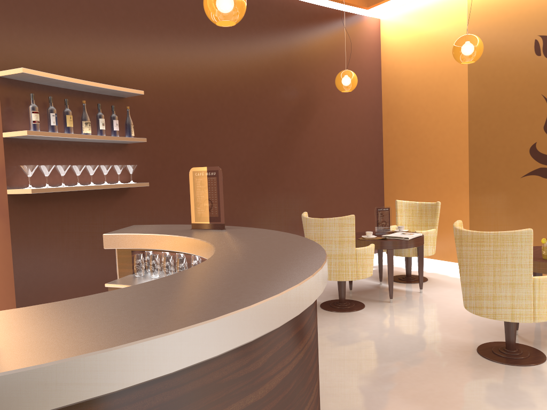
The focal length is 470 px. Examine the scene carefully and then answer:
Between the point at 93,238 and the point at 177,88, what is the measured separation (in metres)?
1.89

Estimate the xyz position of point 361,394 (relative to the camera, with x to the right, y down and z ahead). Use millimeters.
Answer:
(575, 1231, 3079)

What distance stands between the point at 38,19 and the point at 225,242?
2.67 metres

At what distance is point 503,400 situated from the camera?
2.93m

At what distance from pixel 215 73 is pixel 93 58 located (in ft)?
5.29

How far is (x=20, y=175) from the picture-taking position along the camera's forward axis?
3.64 meters

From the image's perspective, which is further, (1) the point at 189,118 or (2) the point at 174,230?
(1) the point at 189,118

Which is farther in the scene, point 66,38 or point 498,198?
point 498,198

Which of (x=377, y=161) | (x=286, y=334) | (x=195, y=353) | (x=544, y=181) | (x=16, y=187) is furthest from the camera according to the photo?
(x=377, y=161)

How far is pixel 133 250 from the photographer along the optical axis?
10.3ft

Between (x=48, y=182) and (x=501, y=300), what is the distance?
11.8 feet

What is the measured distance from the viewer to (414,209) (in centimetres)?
640

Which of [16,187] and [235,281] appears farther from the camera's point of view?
[16,187]

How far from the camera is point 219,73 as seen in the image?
5.63 meters

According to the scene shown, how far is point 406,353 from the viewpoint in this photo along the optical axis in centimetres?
373

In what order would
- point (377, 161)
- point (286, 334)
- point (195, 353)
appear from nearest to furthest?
point (195, 353), point (286, 334), point (377, 161)

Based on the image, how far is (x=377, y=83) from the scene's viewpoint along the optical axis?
747 cm

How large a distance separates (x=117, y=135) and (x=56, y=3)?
118 cm

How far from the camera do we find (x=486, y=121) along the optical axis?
6.10 meters

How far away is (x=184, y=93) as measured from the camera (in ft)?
17.2

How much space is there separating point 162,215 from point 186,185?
0.48 meters

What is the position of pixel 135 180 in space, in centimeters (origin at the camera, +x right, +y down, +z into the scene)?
(-137, -25, 472)

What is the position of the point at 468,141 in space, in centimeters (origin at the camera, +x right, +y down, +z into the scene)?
(260, -85, 634)
